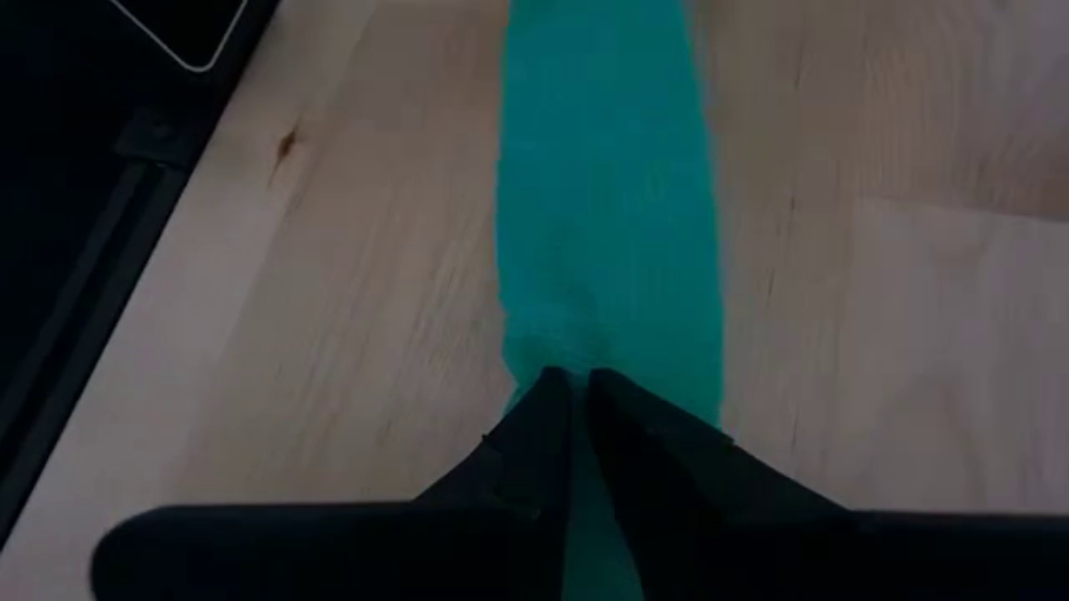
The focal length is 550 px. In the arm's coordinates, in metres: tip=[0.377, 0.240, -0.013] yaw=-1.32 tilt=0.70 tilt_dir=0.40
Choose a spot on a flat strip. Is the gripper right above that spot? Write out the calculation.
Flat strip: pixel (612, 344)
Where the gripper would land: (591, 396)
Offset right in the image ≈ 0.004 m
Offset up in the image ≈ 0.008 m
Image right, in the arm's axes = (cos(yaw), sin(yaw)) = (cos(-1.32), sin(-1.32)) = (0.248, -0.969)
Image up, in the arm's axes = (-sin(yaw), cos(yaw)) = (0.969, 0.248)
Move = offset right · image right + offset up · image up = 0.004 · (0.248, -0.969) + 0.008 · (0.969, 0.248) = (0.009, -0.002) m
New position = tip + move = (0.377, 0.240) + (0.009, -0.002) = (0.386, 0.238) m
Distance to move = √(0.009² + (-0.002)²) = 0.009 m
Lined up (within 0.02 m)? 0.009 < 0.02, so yes
